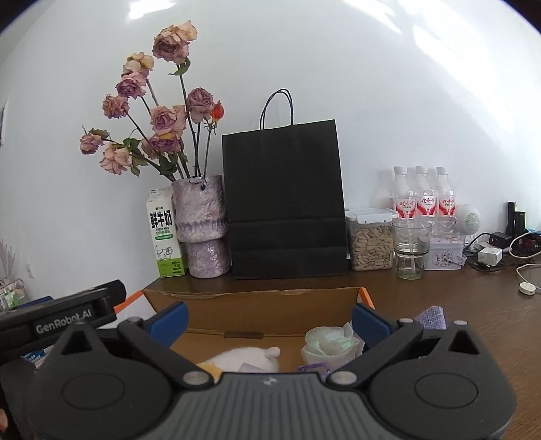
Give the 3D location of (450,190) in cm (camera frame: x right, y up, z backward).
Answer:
(45.1, 13.5, -50.6)

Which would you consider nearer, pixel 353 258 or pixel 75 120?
pixel 353 258

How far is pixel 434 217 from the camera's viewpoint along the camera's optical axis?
52.3 centimetres

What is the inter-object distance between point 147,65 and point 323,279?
0.613m

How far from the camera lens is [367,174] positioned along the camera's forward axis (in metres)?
0.576

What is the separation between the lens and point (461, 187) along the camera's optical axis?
1.731ft

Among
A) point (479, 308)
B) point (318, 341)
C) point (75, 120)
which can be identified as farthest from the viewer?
point (75, 120)

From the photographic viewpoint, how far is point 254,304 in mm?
329

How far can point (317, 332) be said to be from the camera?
245mm

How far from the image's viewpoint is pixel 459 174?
521 millimetres

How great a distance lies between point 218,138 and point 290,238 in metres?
0.326

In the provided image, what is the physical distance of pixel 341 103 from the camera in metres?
0.538

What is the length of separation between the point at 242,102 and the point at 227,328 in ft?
1.770

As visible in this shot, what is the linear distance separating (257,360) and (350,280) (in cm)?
32.4

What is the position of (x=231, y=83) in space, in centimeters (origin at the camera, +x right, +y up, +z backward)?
(-10.5, 42.8, -56.5)

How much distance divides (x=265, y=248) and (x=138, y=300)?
292 mm

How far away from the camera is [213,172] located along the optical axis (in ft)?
1.991

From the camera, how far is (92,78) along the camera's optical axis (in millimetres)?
608

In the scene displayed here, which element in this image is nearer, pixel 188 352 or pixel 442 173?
pixel 188 352

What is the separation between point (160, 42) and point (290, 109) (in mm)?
335

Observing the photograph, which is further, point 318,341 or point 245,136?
point 245,136

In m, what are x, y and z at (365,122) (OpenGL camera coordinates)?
(0.234, 0.302, -0.541)

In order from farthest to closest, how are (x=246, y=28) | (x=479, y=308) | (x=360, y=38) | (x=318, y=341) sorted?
(x=246, y=28) > (x=360, y=38) > (x=479, y=308) > (x=318, y=341)
